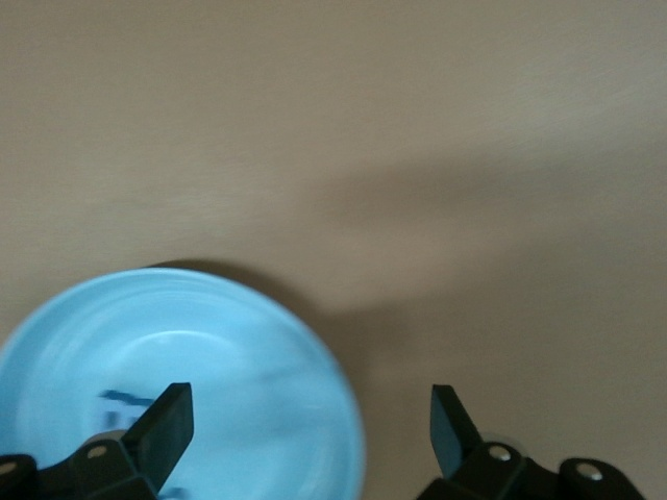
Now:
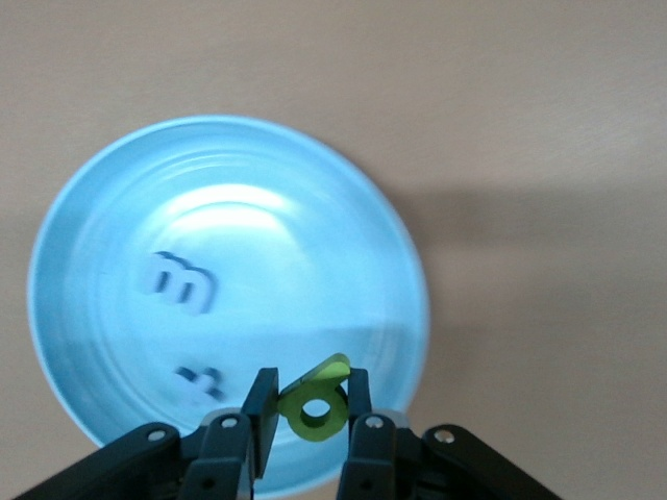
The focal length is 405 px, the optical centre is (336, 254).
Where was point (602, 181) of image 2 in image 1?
[494, 244]
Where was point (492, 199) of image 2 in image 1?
[398, 280]
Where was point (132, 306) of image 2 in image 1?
hidden
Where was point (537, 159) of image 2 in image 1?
[430, 237]
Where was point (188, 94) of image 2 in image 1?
[101, 244]
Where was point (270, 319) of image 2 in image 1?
[221, 431]
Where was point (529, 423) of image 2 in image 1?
hidden
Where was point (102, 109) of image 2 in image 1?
[25, 273]
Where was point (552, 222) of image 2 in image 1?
[458, 289]
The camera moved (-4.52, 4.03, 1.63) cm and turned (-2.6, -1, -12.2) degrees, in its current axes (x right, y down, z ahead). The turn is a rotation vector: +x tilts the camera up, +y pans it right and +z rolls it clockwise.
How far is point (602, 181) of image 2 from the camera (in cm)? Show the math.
Match in image 1: (494, 244)
Lens distortion: small
Without the rotation = (494, 244) rotated by (2.6, 1, 12.2) degrees = (503, 260)
Parallax in x = 503 − 602 = -99 px
Pixels from centre = 503 − 336 = 167 px
Depth = (focal length × move right − pixels from centre × move ahead) ÷ parallax = (405 × (-4.52) − 167 × 1.63) ÷ (-99) = (-1830.6 − 272.21) ÷ (-99) = -2102.81 ÷ (-99) = 21.2 cm
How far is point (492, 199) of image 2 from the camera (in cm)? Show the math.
Match in image 1: (398, 280)
Lens distortion: small
Without the rotation = (398, 280) rotated by (2.6, 1, 12.2) degrees = (400, 275)
Parallax in x = 400 − 492 = -92 px
Pixels from centre = 400 − 336 = 64 px
Depth = (focal length × move right − pixels from centre × move ahead) ÷ parallax = (405 × (-4.52) − 64 × 1.63) ÷ (-92) = (-1830.6 − 104.32) ÷ (-92) = -1934.92 ÷ (-92) = 21.0 cm
